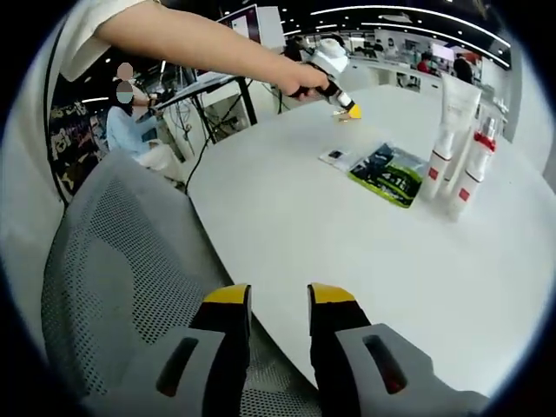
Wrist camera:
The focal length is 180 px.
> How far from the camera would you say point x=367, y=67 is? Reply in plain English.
Measured from the camera, point x=367, y=67 is 180.4 cm away.
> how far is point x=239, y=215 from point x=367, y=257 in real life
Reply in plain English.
A straight line from point x=367, y=257 to point x=239, y=215 would be 18.6 cm long.
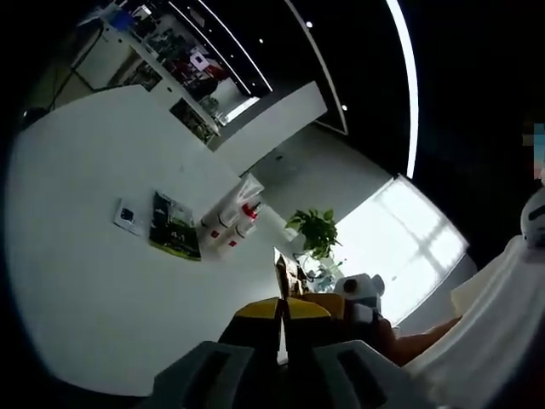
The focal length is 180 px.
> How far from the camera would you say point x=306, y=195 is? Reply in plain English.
Measured from the camera, point x=306, y=195 is 295.8 cm away.
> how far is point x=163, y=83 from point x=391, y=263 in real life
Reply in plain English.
A straight line from point x=391, y=263 to point x=163, y=83 would be 361.5 cm long.
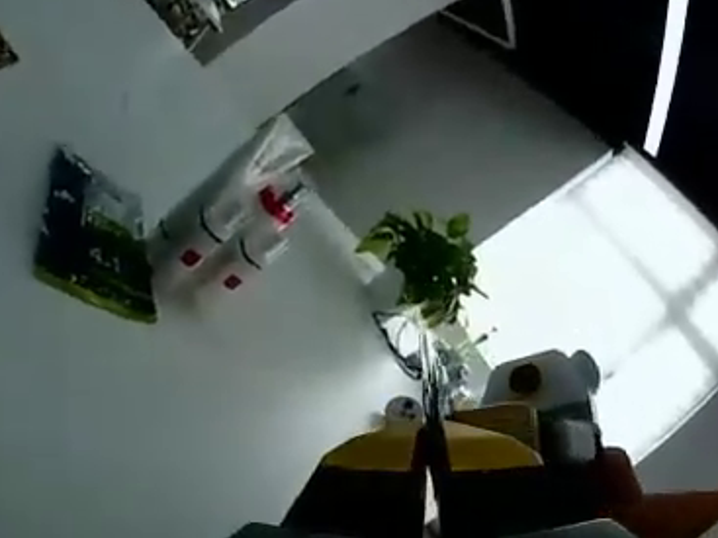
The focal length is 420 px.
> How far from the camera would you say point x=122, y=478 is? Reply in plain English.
Measured from the camera, point x=122, y=478 is 19.1 cm away.
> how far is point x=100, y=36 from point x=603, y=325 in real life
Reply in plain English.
A straight line from point x=603, y=325 to point x=100, y=36 would be 257.6 cm long.
